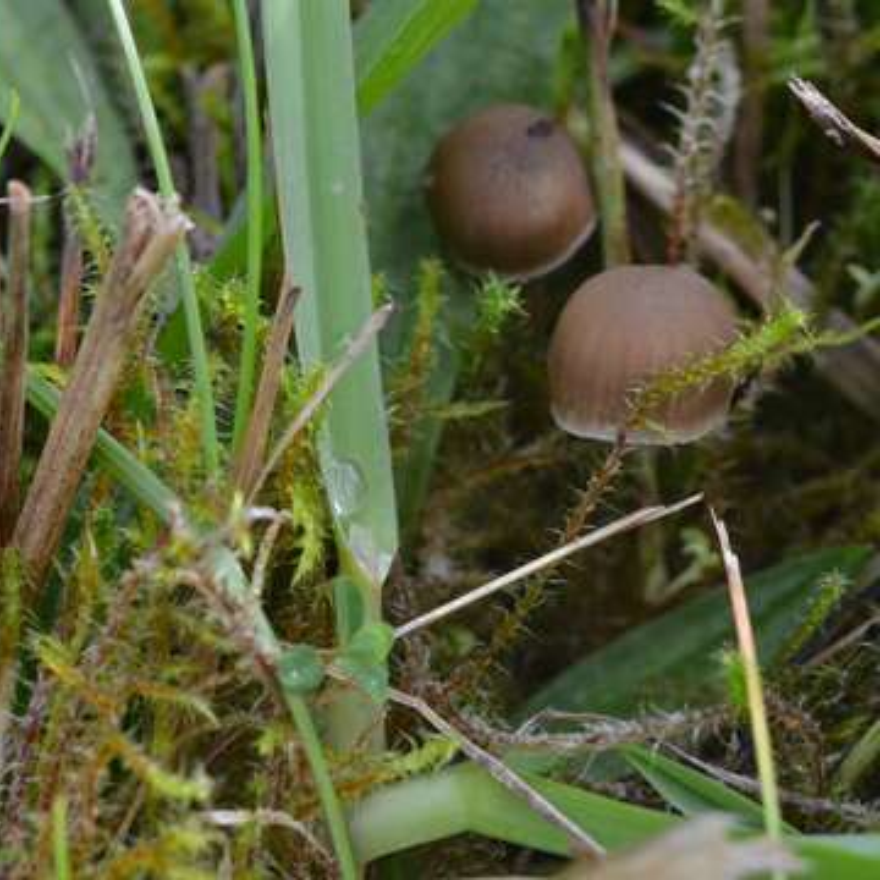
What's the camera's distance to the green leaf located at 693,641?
That's 19.5 cm.

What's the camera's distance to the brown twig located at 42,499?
That's 16.7 cm.

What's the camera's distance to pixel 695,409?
That's 18.4 cm.

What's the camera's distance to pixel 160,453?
That's 16.9 cm.

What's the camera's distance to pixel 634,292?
That's 18.4 cm.

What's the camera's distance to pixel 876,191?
That's 21.2 cm.

